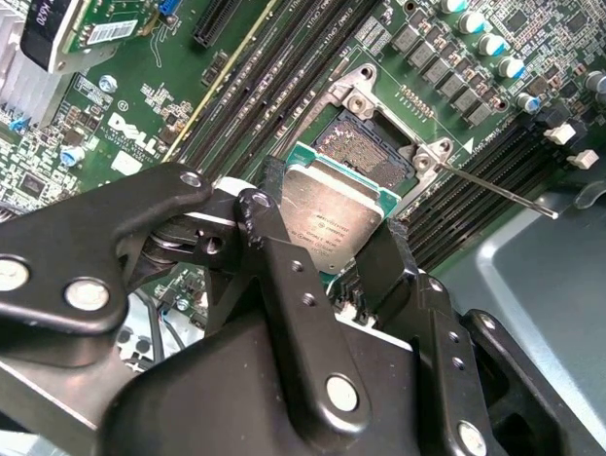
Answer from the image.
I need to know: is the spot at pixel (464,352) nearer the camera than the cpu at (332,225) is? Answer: yes
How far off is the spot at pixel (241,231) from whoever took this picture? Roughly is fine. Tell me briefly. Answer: Around 10 centimeters.
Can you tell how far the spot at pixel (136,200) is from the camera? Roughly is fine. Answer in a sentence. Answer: The camera is 9 centimeters from the spot at pixel (136,200).
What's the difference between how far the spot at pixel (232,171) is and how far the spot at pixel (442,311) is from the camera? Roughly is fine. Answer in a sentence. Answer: The spot at pixel (232,171) sits 10 centimeters further back.
